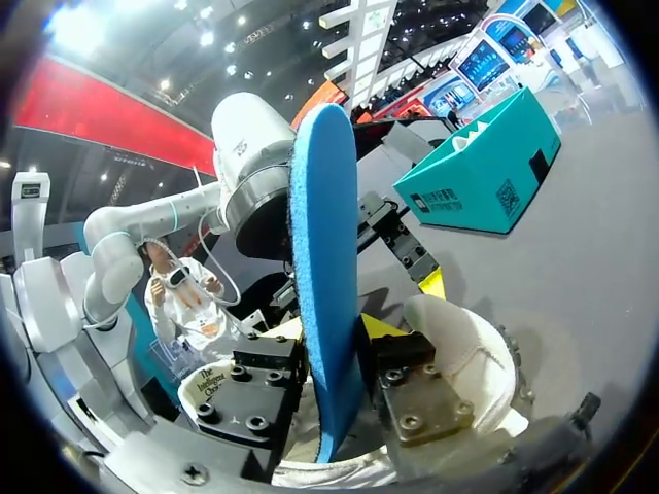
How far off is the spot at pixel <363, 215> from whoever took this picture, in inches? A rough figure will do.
Approximately 6 inches.

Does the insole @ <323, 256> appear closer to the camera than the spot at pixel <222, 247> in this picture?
Yes

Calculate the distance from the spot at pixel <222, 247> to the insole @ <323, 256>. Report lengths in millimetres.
The distance is about 2961 millimetres.

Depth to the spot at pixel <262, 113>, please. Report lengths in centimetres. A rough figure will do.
23 centimetres.

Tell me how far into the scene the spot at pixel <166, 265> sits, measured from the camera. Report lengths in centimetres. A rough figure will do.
Close to 103 centimetres.

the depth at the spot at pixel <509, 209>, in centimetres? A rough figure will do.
Its depth is about 24 centimetres.

